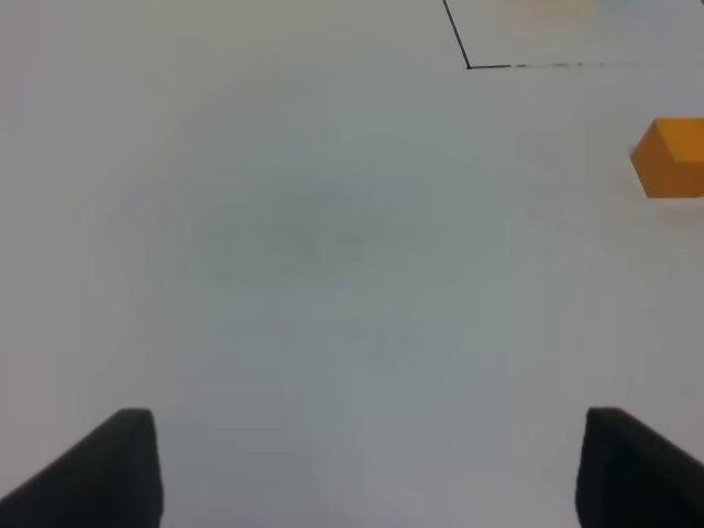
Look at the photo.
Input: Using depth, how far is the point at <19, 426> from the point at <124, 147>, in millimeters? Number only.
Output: 192
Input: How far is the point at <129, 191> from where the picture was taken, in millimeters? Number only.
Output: 412
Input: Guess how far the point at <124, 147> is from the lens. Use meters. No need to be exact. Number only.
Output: 0.43
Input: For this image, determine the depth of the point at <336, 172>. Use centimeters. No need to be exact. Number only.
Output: 44
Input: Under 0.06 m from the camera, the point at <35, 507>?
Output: No
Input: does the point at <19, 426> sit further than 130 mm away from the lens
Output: Yes
